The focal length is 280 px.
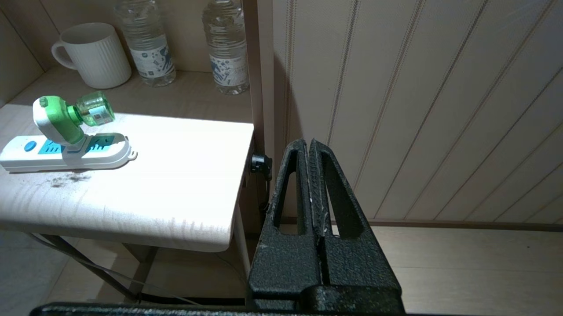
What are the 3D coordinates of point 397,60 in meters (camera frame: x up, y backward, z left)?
(0.195, -0.558, -0.226)

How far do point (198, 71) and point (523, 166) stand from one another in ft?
2.73

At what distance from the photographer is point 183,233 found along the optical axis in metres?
0.35

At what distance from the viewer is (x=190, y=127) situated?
0.46 m

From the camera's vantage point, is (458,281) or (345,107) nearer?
(345,107)

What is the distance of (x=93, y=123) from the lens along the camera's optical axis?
37.7 centimetres

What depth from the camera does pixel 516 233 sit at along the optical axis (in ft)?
3.42

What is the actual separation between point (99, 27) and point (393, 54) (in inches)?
21.91

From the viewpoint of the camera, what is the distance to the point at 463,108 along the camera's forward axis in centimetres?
61.8

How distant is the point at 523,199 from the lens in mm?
833

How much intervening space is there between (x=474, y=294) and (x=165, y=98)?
109.9 centimetres

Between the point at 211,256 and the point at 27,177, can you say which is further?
the point at 211,256

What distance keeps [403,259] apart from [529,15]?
80.3 cm

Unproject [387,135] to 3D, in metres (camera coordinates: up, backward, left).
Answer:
(0.060, -0.704, -0.259)

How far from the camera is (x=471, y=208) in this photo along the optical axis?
891mm

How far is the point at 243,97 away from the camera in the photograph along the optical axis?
0.52 metres

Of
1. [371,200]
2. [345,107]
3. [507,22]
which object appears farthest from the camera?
[371,200]

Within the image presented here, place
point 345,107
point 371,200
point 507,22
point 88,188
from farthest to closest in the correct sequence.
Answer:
point 371,200 > point 345,107 > point 507,22 > point 88,188

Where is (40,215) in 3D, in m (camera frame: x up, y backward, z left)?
(-0.074, -0.373, 0.320)

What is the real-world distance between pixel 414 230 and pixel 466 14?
0.80 meters

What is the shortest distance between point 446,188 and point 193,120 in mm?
735

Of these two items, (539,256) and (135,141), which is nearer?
(135,141)

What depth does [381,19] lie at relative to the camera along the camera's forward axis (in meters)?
0.50
